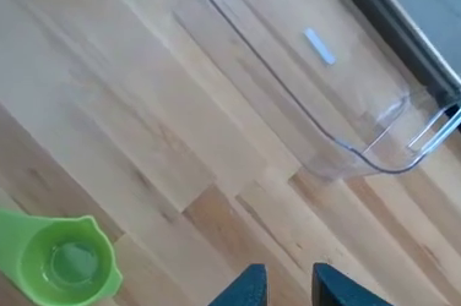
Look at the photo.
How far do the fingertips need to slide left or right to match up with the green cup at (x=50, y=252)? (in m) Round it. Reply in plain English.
Laterally, the green cup at (x=50, y=252) lies away from the gripper tips by 0.17 m to the left.
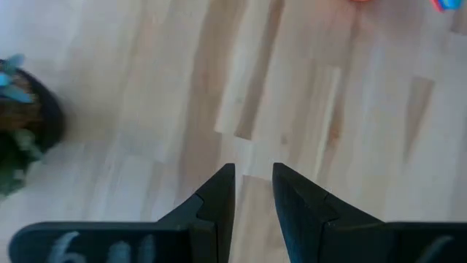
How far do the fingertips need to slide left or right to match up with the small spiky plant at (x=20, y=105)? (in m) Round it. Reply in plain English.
Laterally, the small spiky plant at (x=20, y=105) lies away from the gripper tips by 0.17 m to the left.
